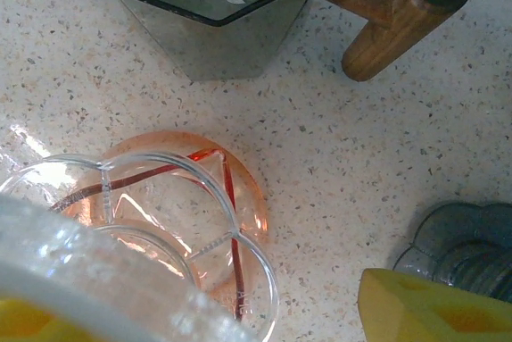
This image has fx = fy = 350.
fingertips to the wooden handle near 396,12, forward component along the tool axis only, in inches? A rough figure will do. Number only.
2
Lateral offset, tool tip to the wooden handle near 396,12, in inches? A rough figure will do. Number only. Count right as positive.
+2
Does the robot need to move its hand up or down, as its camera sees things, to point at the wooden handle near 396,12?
up
